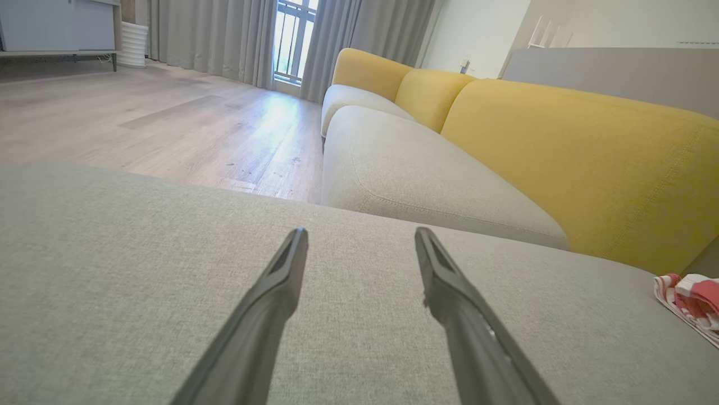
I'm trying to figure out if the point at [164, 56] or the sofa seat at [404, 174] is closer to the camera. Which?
the sofa seat at [404, 174]
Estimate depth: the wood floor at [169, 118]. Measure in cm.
150.5 centimetres
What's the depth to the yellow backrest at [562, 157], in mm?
756 millimetres
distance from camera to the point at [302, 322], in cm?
17.6 centimetres
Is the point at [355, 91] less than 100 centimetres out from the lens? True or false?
false
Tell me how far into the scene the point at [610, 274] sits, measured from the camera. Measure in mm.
395 millimetres
